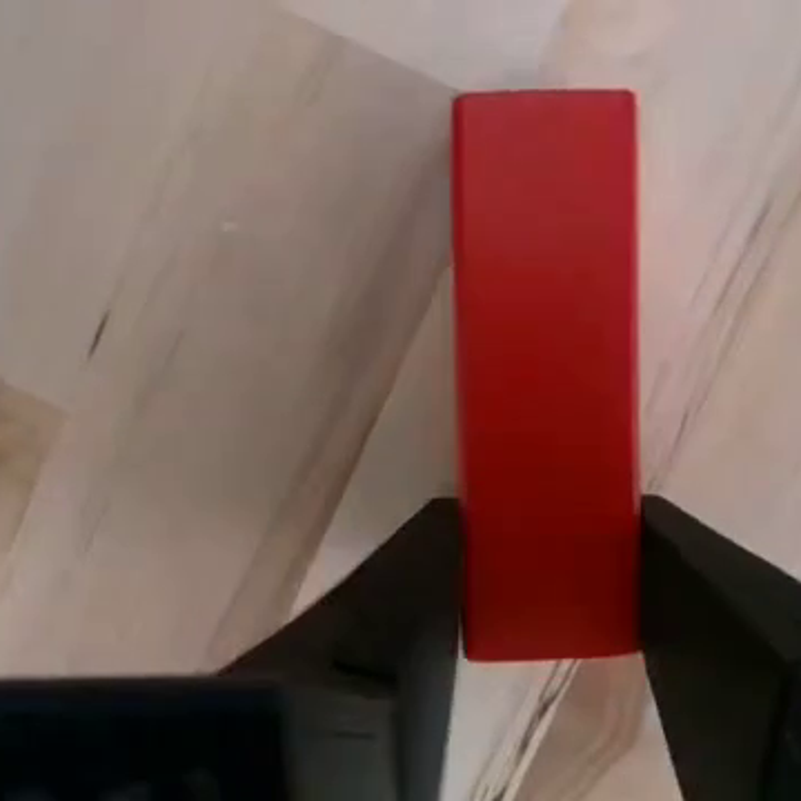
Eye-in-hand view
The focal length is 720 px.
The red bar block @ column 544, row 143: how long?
72 millimeters
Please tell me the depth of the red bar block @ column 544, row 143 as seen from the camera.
90 millimeters
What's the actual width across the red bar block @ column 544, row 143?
23 millimeters
